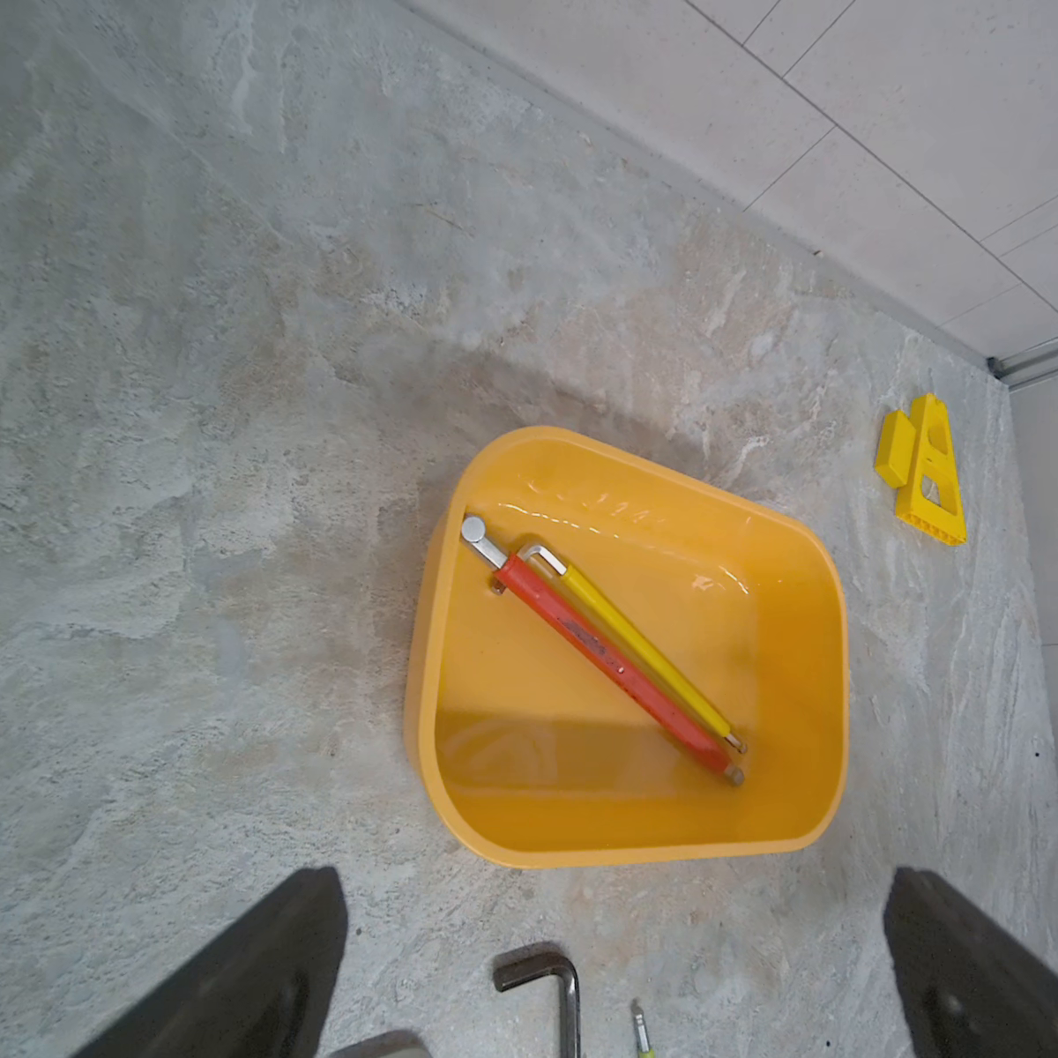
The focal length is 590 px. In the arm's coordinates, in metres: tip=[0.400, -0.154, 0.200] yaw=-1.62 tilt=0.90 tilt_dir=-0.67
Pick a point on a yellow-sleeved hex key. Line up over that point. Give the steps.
Yellow-sleeved hex key: at (580, 585)
Going straight down, the gripper lands at: (346, 776)
Offset right in the picture ~ 0.104 m
Offset up in the picture ~ 0.082 m
Picture right, in the arm's axes = (cos(yaw), sin(yaw)) = (cos(-1.62), sin(-1.62)) = (-0.049, -0.999)
Picture up, in the arm's axes = (-sin(yaw), cos(yaw)) = (0.999, -0.049)
Move = offset right * picture right + offset up * picture up = 0.104 * (-0.049, -0.999) + 0.082 * (0.999, -0.049) = (0.077, -0.108) m
Goal = tip + move = (0.400, -0.154) + (0.077, -0.108) = (0.477, -0.262) m
Distance to move = sqrt(0.077**2 + (-0.108)**2) = 0.133 m
Already lined up (within 0.02 m)? 0.133 >= 0.02, so no
